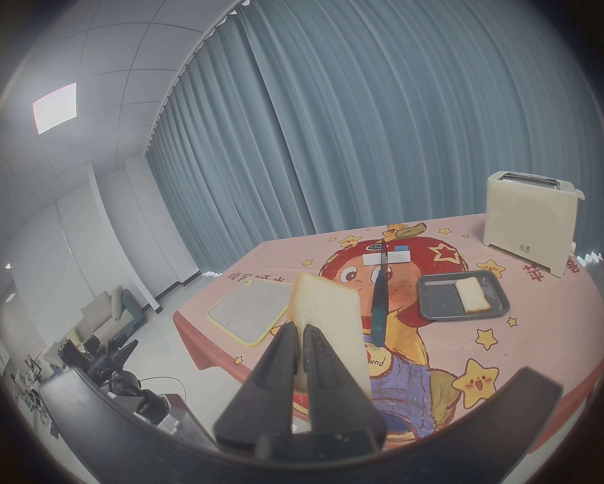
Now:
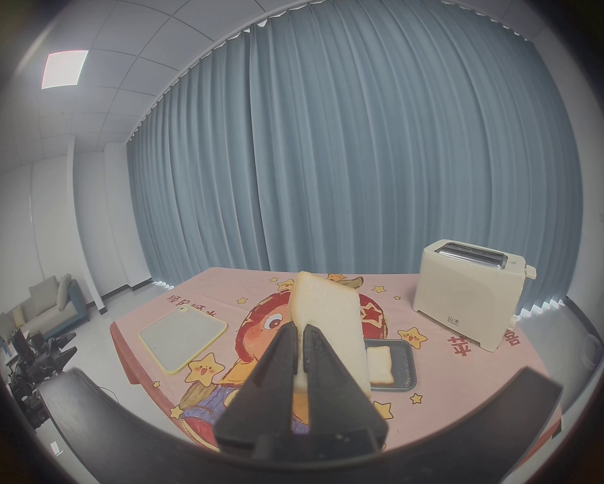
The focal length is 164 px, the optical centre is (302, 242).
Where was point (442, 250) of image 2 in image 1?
[504, 178]
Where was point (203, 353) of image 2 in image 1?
[284, 317]
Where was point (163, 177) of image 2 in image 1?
[191, 173]
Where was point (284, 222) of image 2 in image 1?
[324, 187]
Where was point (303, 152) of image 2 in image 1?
[329, 111]
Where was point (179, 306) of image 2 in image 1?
[242, 281]
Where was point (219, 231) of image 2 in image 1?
[258, 210]
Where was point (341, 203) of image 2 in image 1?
[381, 156]
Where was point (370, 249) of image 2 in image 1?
[417, 200]
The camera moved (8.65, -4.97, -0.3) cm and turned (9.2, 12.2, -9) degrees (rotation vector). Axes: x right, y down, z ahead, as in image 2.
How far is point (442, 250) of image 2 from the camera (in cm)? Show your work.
Same point in image 1: (504, 178)
Lens distortion: too large to triangulate
Depth by eye: about 28.4 cm
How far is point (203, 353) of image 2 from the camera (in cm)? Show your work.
Same point in image 1: (284, 317)
Lens distortion: too large to triangulate
Depth by eye: about 28.6 cm
